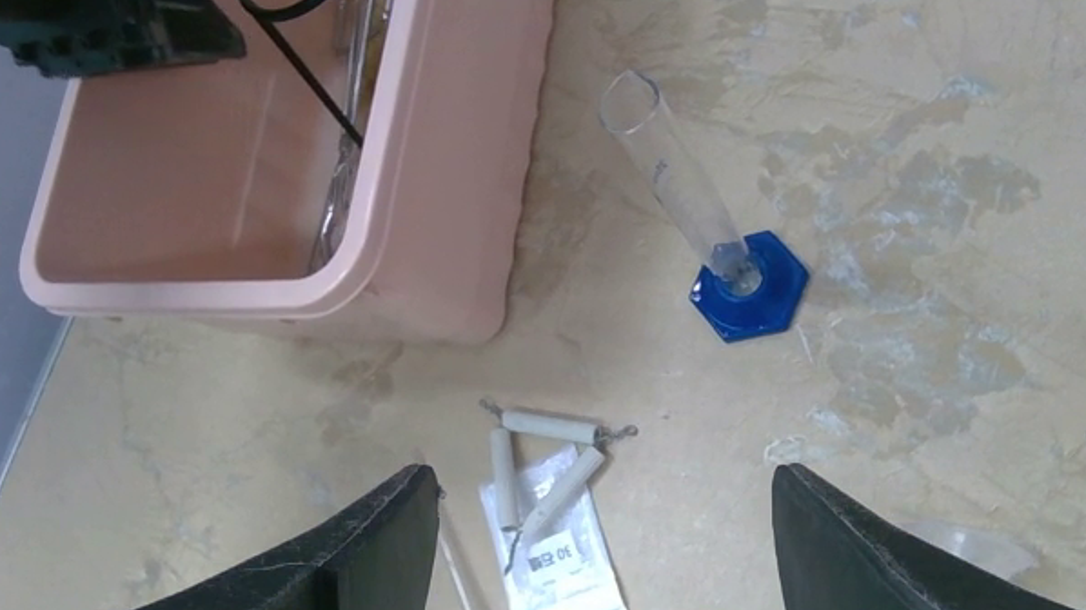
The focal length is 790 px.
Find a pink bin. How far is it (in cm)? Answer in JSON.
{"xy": [193, 149], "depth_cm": 44.6}
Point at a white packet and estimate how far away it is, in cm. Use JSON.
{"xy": [562, 585], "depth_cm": 38.8}
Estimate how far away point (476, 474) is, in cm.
42.3
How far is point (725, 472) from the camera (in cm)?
37.2
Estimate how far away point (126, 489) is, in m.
0.527
